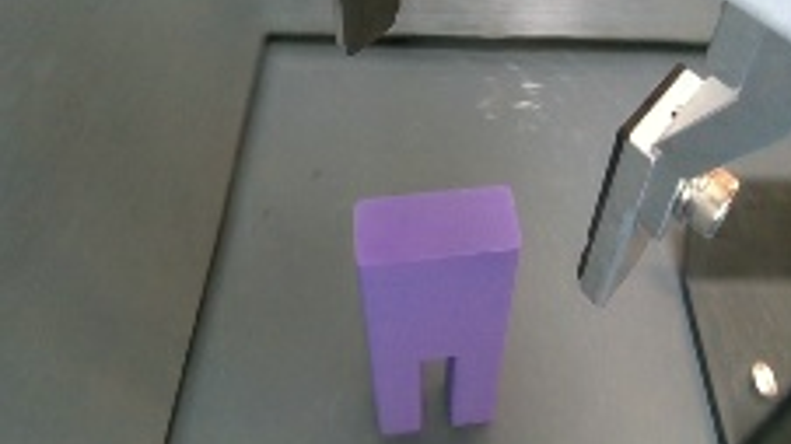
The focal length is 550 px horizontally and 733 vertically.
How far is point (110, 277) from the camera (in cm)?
23.8
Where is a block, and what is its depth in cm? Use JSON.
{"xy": [435, 274], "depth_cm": 17.7}
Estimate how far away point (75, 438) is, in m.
0.210
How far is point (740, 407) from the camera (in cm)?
25.0
